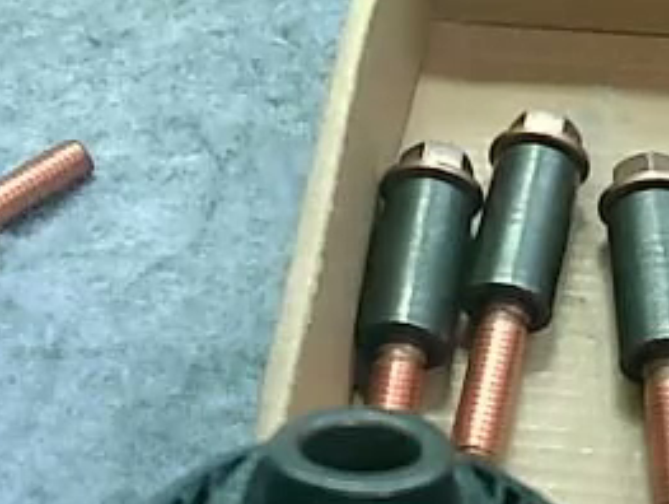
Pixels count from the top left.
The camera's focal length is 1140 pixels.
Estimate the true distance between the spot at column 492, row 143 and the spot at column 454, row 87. 31 millimetres.
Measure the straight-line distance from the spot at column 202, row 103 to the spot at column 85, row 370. 72 millimetres.
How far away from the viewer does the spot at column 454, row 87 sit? 262 millimetres.
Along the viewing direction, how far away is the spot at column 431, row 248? 216 millimetres.
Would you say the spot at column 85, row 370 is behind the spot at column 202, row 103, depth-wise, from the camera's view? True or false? False.
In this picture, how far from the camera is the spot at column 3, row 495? 212 millimetres.
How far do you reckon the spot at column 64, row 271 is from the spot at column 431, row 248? 78 millimetres.
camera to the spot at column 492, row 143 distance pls 235 millimetres.
